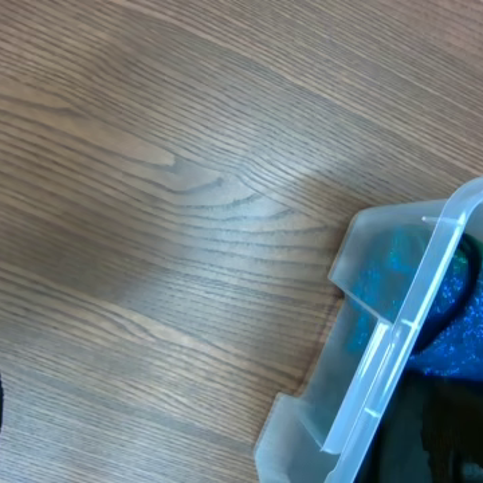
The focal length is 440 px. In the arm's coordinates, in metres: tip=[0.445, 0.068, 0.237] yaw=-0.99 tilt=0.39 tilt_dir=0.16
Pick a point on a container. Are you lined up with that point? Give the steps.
Container: pixel (373, 357)
Spot straight below the gripper: (156, 256)
Error right in the picture ~ 0.111 m
Error up in the picture ~ -0.041 m
Picture right, in the arm's axes = (cos(yaw), sin(yaw)) = (cos(-0.99), sin(-0.99)) = (0.549, -0.836)
Picture up, in the arm's axes = (-sin(yaw), cos(yaw)) = (0.836, 0.549)
Move = error right * picture right + error up * picture up = 0.111 * (0.549, -0.836) + (-0.041) * (0.836, 0.549) = (0.027, -0.115) m
Goal = tip + move = (0.445, 0.068) + (0.027, -0.115) = (0.472, -0.047) m
Length of the move = sqrt(0.027**2 + (-0.115)**2) = 0.118 m
Lined up (within 0.02 m)? 0.118 >= 0.02, so no
